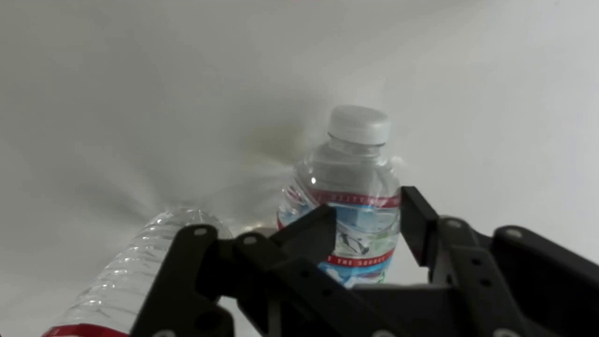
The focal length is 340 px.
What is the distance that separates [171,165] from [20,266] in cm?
15.5

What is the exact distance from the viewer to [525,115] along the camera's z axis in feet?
0.608

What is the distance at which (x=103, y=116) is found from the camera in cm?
20.1

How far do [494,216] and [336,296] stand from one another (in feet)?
0.553

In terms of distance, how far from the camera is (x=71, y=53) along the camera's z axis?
187 mm

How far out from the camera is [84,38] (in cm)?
18.3

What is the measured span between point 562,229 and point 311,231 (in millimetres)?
182

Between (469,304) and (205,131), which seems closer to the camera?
(469,304)

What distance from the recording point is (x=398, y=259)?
0.752 ft

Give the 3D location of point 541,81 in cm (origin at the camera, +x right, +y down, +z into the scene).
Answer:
(12.4, -4.7, 17.8)

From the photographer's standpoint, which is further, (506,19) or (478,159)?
(478,159)

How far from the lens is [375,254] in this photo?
16.7cm

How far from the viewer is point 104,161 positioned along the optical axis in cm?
21.3

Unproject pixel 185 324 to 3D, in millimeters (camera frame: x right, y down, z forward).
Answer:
(-28, 36, 81)

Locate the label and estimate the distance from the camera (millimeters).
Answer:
(361, 234), 164 millimeters

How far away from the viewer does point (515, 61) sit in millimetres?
174

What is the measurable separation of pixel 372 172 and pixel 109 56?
154 mm
